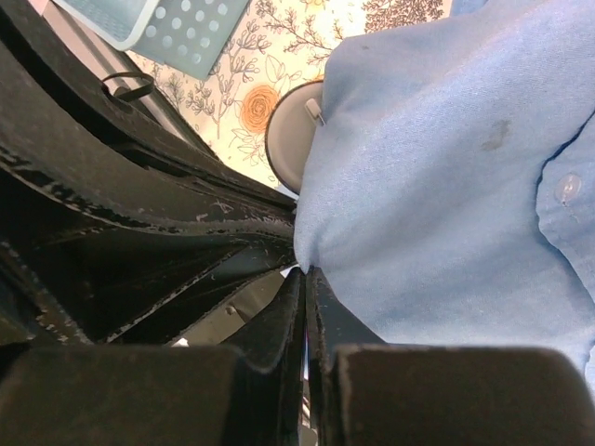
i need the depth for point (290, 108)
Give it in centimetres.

It's 14.3 cm away.

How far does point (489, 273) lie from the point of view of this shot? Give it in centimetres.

17.5 cm.

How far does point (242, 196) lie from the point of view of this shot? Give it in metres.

Roughly 0.118 m from the viewpoint.

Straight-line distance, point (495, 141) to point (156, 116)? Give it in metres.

About 0.310 m.

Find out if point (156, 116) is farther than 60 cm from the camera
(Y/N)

N

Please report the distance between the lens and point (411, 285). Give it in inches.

6.6 in from the camera.

